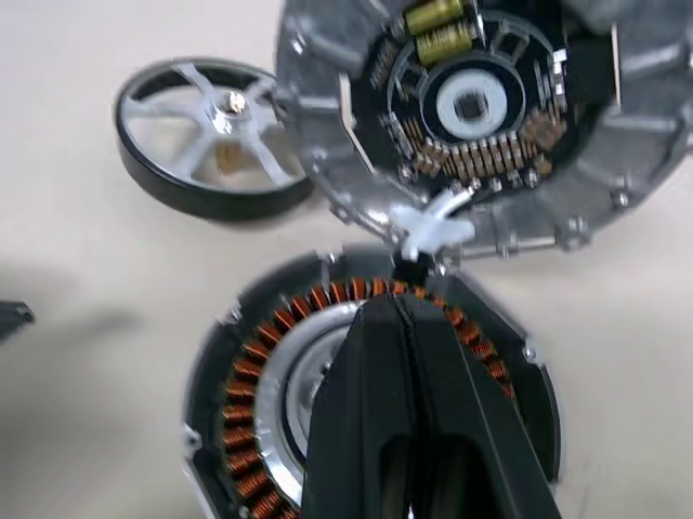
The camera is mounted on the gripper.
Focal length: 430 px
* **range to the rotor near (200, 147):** 6.0 in.
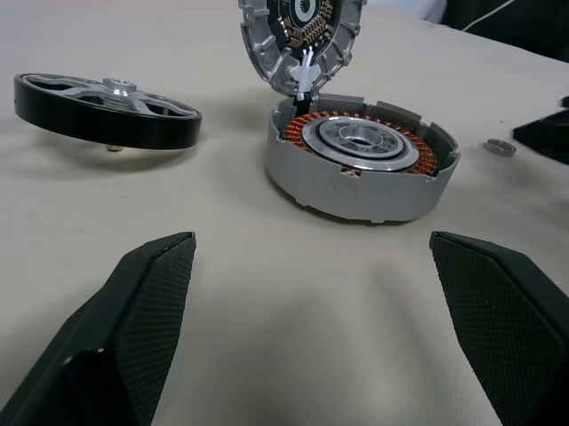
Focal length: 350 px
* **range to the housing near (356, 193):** 5.7 in.
